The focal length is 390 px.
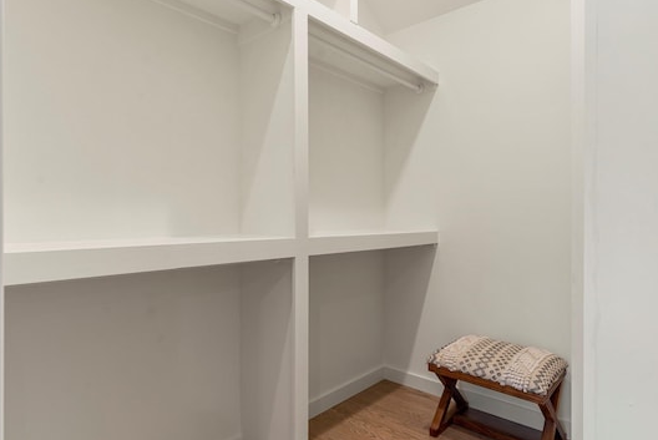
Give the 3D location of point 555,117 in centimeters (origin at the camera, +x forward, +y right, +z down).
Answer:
(195, 110, -50)

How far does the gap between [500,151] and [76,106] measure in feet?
6.43

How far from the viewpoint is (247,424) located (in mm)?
1719

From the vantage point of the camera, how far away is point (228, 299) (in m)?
1.71

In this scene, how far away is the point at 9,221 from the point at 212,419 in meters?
1.10

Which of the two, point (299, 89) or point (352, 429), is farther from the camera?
point (352, 429)

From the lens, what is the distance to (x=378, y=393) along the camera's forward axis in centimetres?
236

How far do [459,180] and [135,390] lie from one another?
1901 millimetres

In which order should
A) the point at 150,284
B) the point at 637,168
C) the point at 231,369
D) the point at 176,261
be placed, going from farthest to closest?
1. the point at 231,369
2. the point at 150,284
3. the point at 176,261
4. the point at 637,168

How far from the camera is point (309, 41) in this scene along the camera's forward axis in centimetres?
175

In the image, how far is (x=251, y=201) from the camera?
5.53 ft

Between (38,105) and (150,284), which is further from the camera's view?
(150,284)

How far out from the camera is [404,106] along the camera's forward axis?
2.48m

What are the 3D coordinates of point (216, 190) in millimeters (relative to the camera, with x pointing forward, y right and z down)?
(1651, -490, -129)

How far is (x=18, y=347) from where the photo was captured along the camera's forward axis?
1134 mm

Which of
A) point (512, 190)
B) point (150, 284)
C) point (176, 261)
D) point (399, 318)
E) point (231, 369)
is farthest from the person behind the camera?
point (399, 318)

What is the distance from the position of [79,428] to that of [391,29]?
261 centimetres

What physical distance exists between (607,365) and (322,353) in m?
1.93

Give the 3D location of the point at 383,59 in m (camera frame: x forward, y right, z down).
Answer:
(1.98, 0.27, -0.82)

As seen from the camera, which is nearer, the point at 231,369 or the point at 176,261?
the point at 176,261

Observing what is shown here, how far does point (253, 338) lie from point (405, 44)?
199 cm

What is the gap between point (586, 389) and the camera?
362mm

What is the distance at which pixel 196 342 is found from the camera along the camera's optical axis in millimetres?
1591
